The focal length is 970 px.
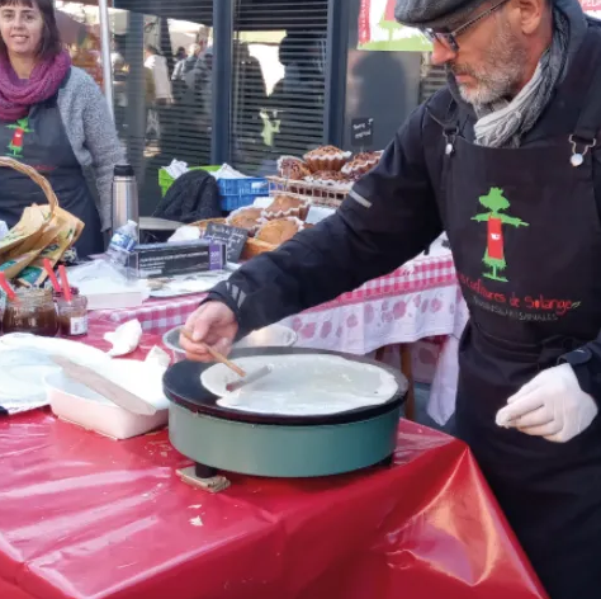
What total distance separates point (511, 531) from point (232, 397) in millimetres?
553

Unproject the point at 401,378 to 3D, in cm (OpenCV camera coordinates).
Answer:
(19, 15, 180)

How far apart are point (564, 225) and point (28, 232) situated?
1698 mm

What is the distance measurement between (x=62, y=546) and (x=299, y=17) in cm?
523

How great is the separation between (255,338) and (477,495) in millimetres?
585

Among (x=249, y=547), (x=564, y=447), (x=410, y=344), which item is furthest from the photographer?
(x=410, y=344)

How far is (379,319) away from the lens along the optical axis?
3.50 metres

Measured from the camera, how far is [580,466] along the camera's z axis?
1731 millimetres

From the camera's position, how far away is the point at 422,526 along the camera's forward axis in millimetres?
1764

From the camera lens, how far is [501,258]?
1738mm

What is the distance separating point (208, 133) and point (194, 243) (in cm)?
381

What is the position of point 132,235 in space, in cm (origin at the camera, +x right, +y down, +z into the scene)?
(-55, -21, 319)

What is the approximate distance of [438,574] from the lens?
171cm

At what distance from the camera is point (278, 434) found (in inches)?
61.1

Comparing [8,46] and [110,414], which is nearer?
[110,414]

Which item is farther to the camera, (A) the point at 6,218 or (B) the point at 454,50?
(A) the point at 6,218

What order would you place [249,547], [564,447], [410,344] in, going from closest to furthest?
[249,547], [564,447], [410,344]

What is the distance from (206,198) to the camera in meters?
4.57

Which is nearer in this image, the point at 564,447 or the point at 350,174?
the point at 564,447

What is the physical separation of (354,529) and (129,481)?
1.28 ft

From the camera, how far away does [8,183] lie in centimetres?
419

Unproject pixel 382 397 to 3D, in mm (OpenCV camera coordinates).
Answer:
(144, 172, 1694)

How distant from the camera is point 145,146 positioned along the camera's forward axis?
737cm
